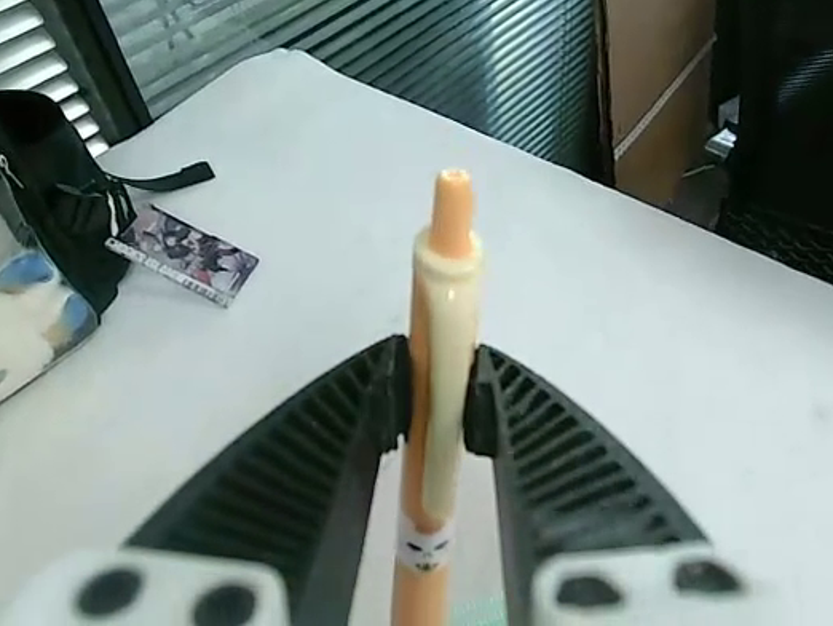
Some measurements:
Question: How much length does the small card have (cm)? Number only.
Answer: 9.1

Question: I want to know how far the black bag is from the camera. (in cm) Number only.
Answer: 44.8

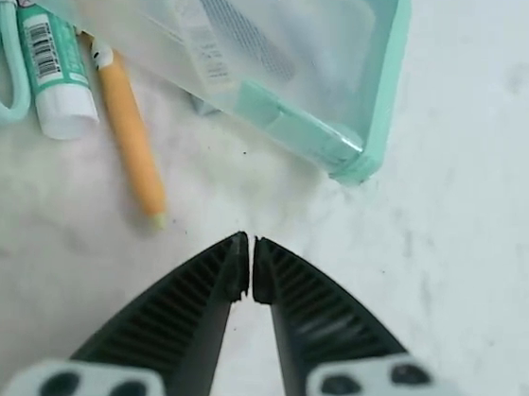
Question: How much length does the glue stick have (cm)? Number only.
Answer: 4.7

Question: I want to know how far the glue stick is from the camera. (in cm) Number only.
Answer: 14.8

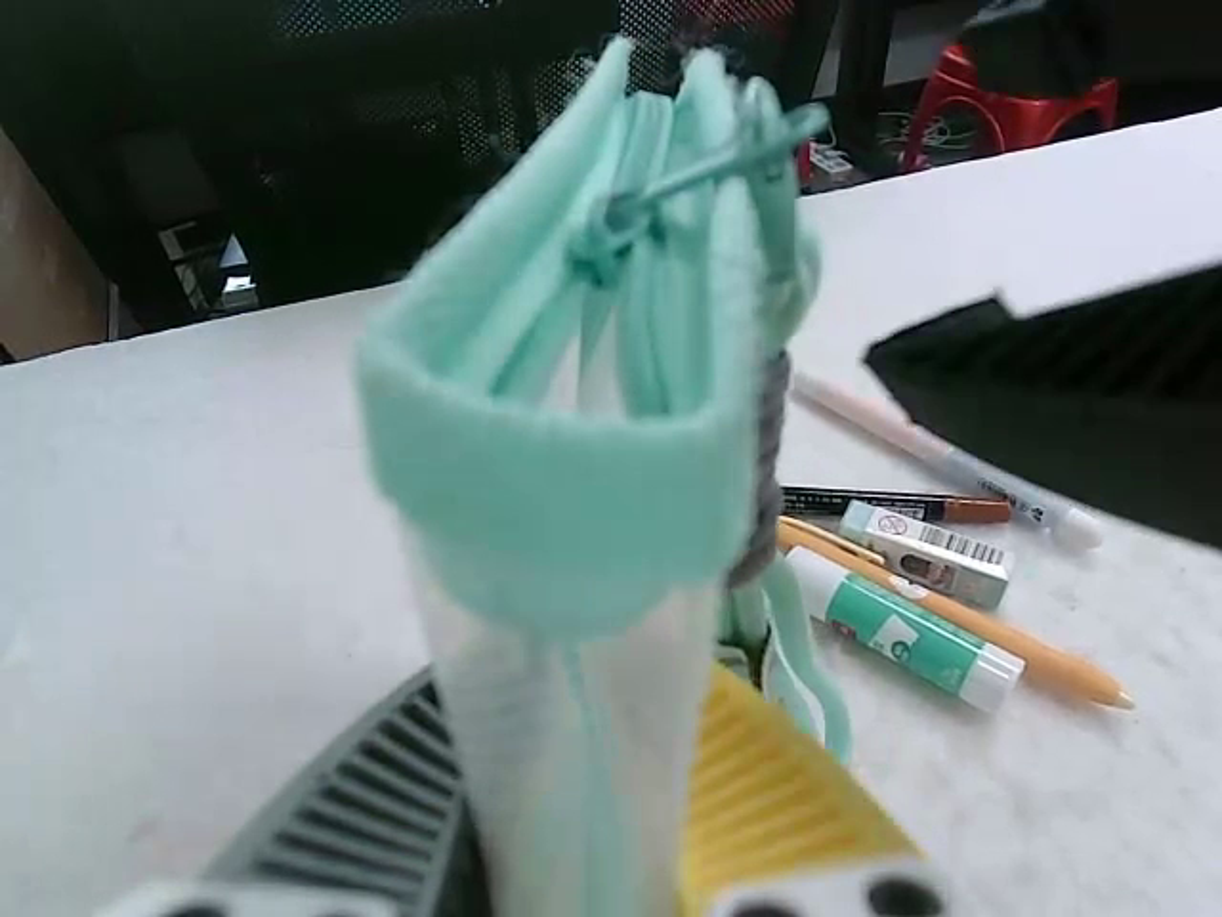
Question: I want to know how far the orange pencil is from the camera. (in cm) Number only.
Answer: 26.8

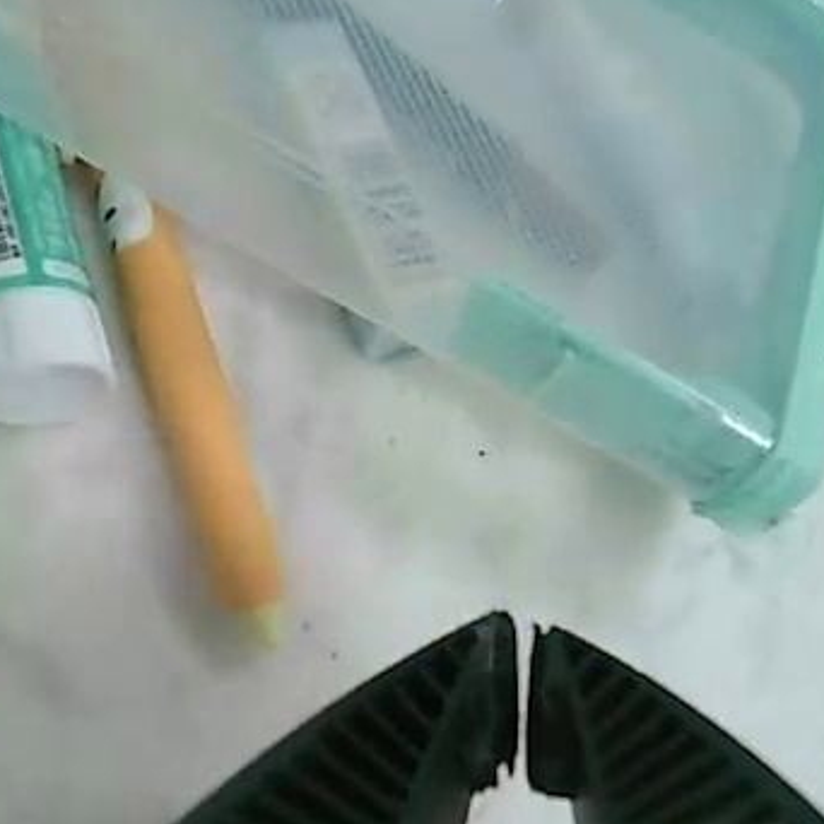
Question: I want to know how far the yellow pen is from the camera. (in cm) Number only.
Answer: 16.3

